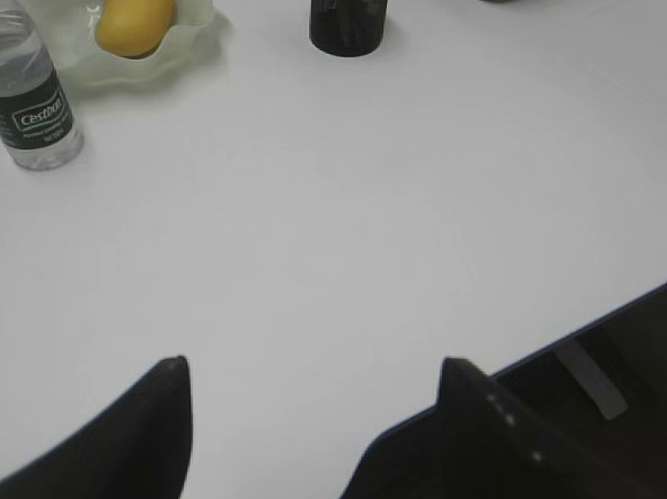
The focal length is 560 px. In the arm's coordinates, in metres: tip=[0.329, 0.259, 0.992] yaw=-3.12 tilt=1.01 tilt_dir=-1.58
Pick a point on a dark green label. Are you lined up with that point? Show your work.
Dark green label: pixel (30, 110)
Where the gripper would land if lowered straight down: below the picture
Gap right in the picture ≈ -0.196 m
Gap up in the picture ≈ 0.284 m
Picture right, in the arm's axes = (cos(yaw), sin(yaw)) = (cos(-3.12), sin(-3.12)) = (-1.000, -0.022)
Picture up, in the arm's axes = (-sin(yaw), cos(yaw)) = (0.022, -1.000)
Move = gap right × picture right + gap up × picture up = -0.196 × (-1.000, -0.022) + 0.284 × (0.022, -1.000) = (0.202, -0.280) m
Goal = tip + move = (0.329, 0.259) + (0.202, -0.280) = (0.531, -0.021) m
Distance to move = √(0.202² + (-0.280)²) = 0.345 m
Lined up (within 0.02 m)? 0.345 ≥ 0.02, so no
